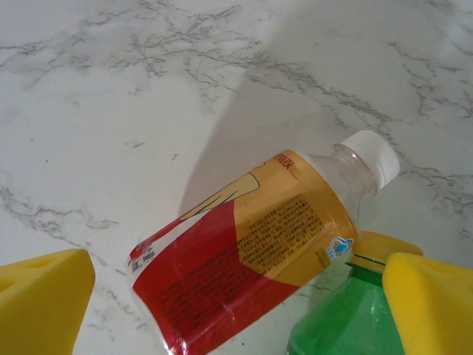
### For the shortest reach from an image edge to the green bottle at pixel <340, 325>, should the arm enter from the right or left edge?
Right

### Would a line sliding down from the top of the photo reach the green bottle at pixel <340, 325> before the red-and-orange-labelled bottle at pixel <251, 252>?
No

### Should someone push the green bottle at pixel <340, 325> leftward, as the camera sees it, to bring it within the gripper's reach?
Yes

